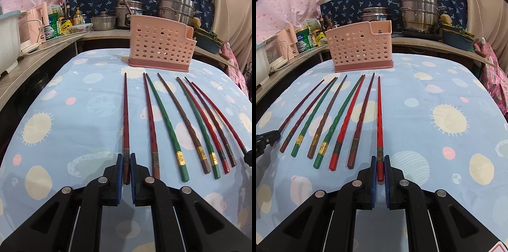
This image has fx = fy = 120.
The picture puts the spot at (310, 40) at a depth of 0.618 metres.
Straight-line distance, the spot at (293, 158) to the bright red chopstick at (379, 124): 0.147 metres.
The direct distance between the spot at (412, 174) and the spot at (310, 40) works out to 1.042 metres.
